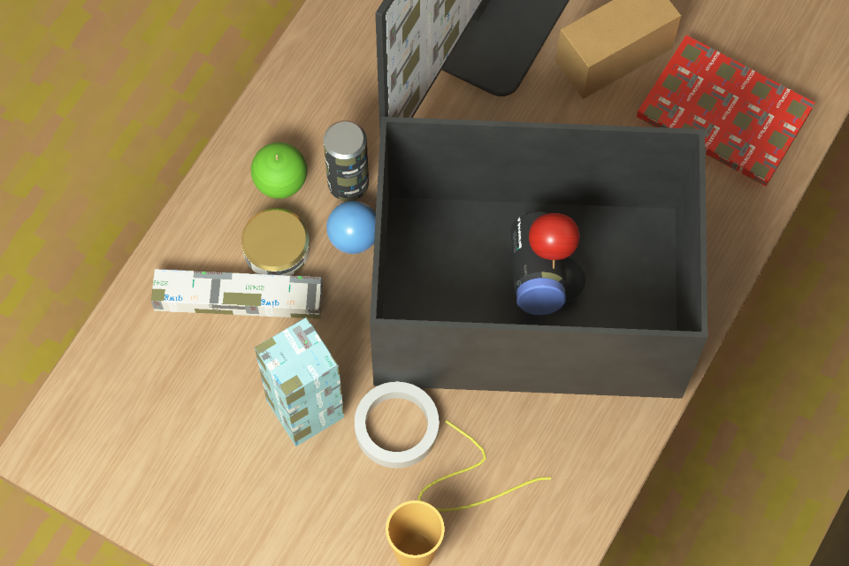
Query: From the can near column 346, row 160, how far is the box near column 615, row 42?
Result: 0.39 m.
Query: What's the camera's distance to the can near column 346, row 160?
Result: 2.33 m.
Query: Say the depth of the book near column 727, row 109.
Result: 2.48 m.
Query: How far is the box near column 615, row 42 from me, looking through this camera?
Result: 2.44 m.
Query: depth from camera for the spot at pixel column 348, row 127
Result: 2.34 m.
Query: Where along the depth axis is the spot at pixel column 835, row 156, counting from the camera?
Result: 3.39 m.
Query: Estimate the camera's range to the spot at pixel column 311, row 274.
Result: 2.41 m.
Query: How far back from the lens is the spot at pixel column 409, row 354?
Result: 2.25 m.
